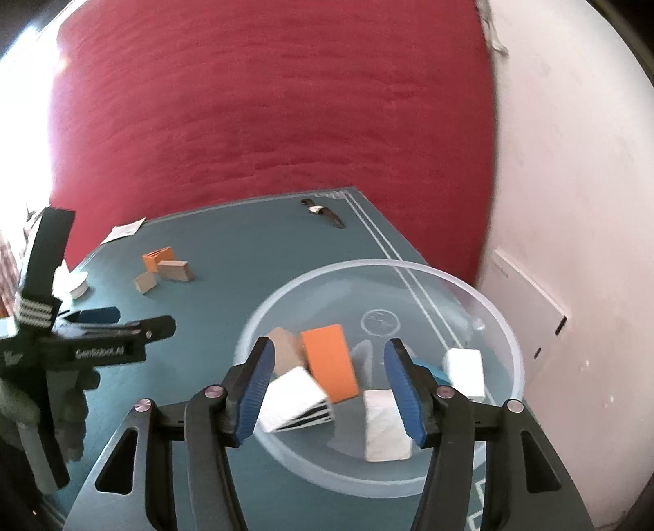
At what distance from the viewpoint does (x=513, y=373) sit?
139 millimetres

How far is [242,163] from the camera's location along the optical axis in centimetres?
60.6

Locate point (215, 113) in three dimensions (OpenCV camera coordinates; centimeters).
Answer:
(-29.7, -43.7, 52.1)

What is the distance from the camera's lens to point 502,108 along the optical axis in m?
0.536

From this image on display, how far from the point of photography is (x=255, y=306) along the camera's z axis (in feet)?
0.898

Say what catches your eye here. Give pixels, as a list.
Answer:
- clear plastic bowl (496, 314)

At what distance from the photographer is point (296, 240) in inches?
15.86

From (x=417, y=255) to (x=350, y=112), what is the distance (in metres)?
0.468

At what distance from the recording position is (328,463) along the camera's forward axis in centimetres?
13.3

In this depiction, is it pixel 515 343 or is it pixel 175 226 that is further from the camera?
pixel 175 226

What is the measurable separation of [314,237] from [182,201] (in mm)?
482

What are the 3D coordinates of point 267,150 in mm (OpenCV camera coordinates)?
(-159, -337, 598)

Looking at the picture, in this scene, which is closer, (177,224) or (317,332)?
(317,332)

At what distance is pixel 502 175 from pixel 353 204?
22.80 inches

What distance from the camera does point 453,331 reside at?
0.724 ft

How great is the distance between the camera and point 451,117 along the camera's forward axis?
574mm

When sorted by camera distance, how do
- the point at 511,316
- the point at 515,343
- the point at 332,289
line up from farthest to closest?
the point at 511,316 > the point at 332,289 > the point at 515,343

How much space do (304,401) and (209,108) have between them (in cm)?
71.3
